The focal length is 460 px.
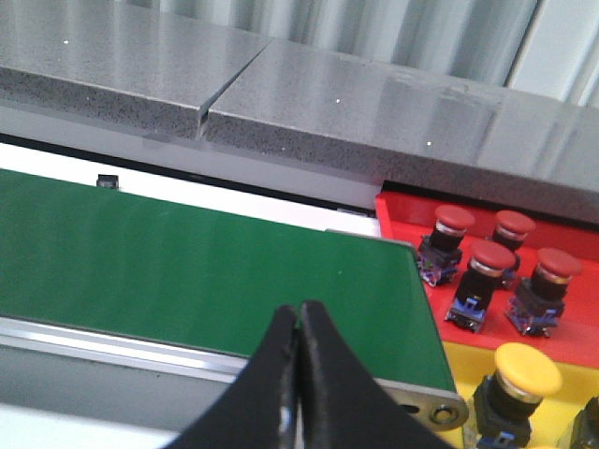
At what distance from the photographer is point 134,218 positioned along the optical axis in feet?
1.138

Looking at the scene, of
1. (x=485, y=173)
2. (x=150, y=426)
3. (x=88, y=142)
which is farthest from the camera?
(x=88, y=142)

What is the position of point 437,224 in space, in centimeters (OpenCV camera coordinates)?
(13.5, 1.1, 44.2)

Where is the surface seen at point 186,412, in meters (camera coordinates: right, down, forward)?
(-0.064, 0.116, 0.272)

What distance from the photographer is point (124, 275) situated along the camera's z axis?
0.290m

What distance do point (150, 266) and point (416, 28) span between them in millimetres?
971

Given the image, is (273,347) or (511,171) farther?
(511,171)

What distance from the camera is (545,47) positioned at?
100.2cm

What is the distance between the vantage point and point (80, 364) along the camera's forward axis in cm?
25.5

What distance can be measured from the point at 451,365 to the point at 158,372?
0.220 m

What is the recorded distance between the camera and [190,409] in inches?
10.63

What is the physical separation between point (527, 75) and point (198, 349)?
1.039m

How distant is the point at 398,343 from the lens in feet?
0.932

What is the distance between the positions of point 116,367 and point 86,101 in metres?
0.363

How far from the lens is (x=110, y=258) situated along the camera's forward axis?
302mm

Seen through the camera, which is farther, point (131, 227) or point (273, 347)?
point (131, 227)

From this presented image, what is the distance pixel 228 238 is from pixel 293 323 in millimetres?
253

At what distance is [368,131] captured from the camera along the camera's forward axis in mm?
558

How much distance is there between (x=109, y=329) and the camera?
25.0cm

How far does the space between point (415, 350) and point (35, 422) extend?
8.95 inches

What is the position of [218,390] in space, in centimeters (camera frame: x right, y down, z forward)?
(-4.4, 9.9, 26.0)

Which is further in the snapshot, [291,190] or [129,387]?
[291,190]

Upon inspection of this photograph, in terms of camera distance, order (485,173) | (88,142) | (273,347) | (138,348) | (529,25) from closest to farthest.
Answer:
(273,347), (138,348), (485,173), (88,142), (529,25)
